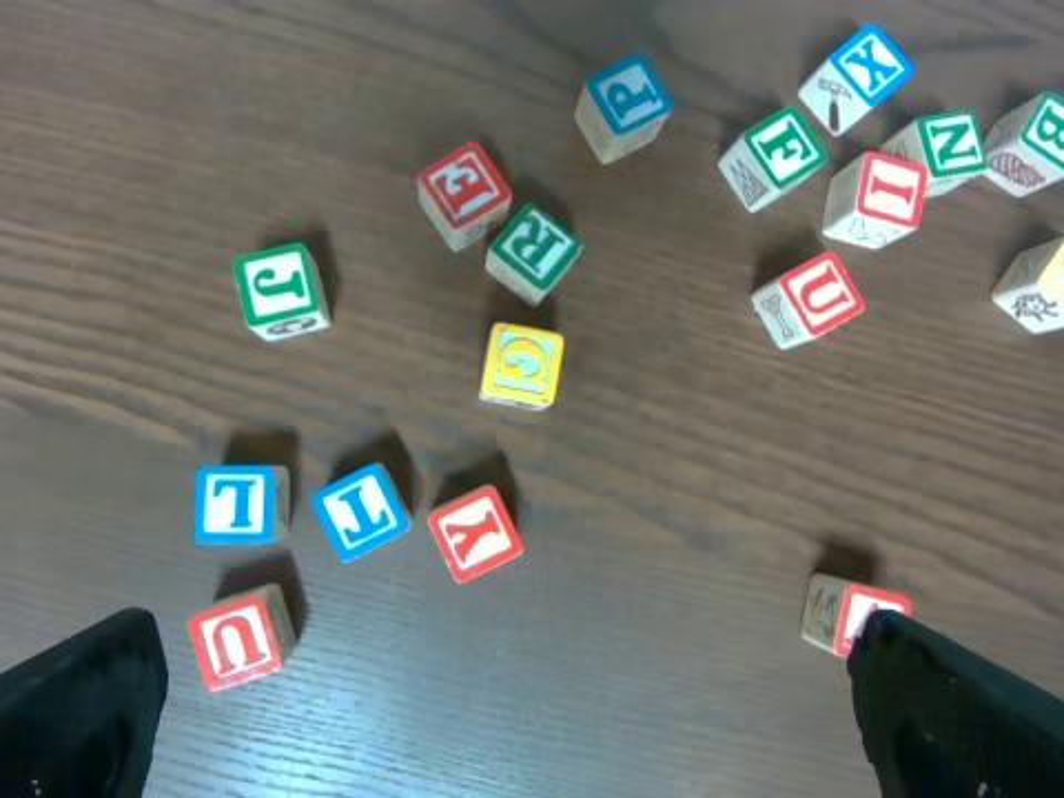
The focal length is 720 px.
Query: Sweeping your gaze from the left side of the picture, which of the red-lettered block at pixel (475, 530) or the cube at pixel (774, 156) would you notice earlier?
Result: The red-lettered block
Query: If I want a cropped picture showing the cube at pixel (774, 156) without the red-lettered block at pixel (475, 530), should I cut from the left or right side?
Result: Left
